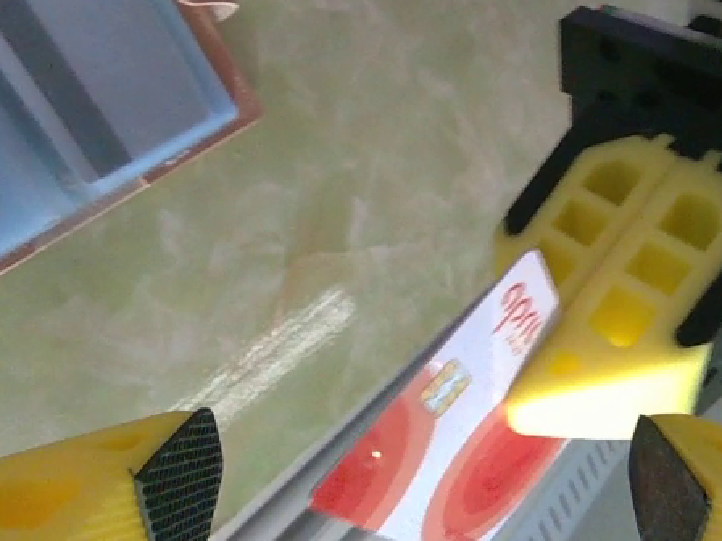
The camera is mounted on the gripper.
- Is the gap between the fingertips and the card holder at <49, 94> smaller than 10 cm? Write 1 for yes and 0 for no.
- 0
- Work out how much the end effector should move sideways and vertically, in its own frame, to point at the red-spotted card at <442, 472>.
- right: 0.3 cm, then down: 3.1 cm
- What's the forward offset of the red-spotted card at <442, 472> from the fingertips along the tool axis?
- approx. 1.2 cm
